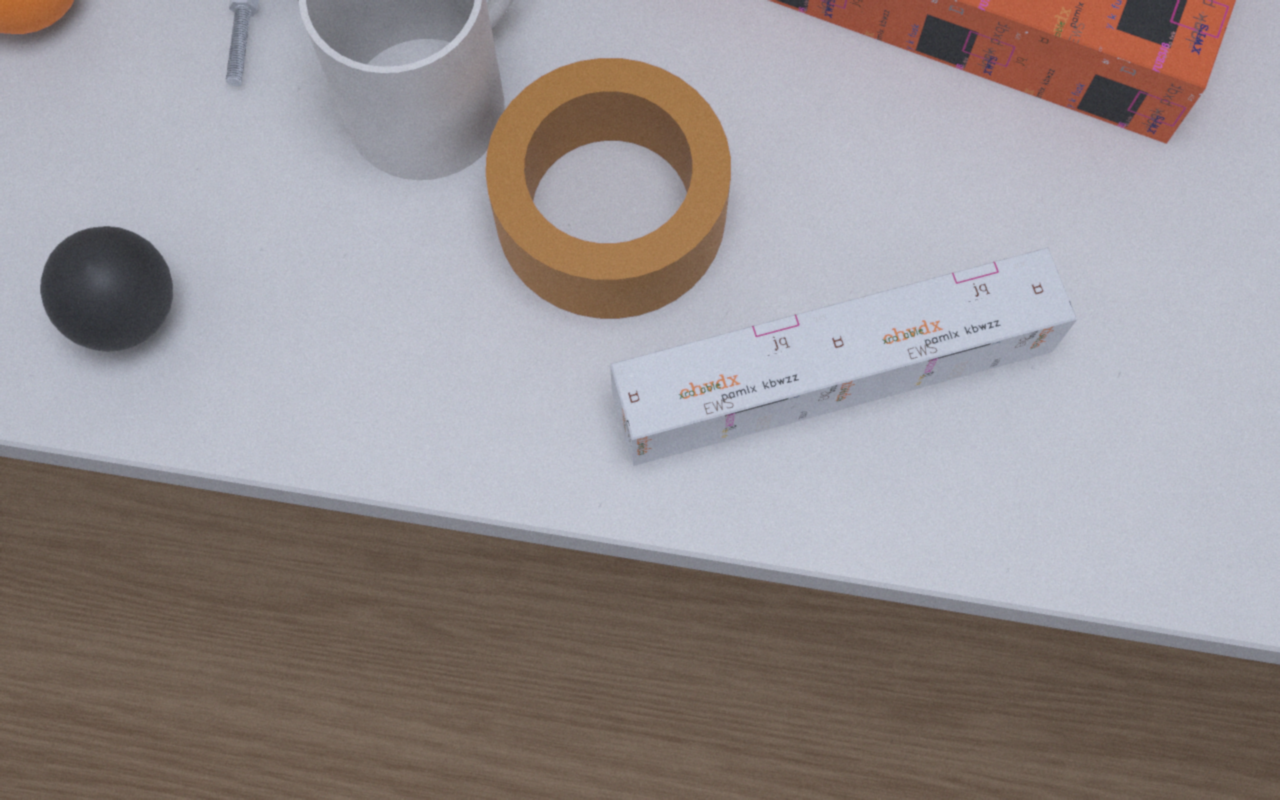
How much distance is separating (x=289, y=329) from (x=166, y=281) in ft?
0.20

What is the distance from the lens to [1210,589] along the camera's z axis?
2.143ft

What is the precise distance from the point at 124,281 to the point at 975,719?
3.065ft

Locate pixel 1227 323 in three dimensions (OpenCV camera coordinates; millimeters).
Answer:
(275, -36, 692)

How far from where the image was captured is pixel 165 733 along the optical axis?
1.34m

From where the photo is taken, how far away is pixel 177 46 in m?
0.74

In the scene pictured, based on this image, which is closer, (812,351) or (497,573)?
(812,351)

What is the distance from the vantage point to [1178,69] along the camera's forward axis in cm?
67.1

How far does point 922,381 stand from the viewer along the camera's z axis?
672 millimetres

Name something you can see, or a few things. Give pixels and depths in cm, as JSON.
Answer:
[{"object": "bolt", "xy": [239, 38], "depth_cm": 73.1}]

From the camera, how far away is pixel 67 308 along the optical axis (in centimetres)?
64.4

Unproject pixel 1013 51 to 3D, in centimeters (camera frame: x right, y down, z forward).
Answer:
(17.7, -16.6, 70.2)

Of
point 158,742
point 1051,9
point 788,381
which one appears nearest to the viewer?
point 788,381

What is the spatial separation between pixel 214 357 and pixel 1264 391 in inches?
19.17

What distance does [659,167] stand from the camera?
2.356 ft

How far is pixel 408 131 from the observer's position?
670 millimetres

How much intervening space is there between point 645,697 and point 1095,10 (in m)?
0.83
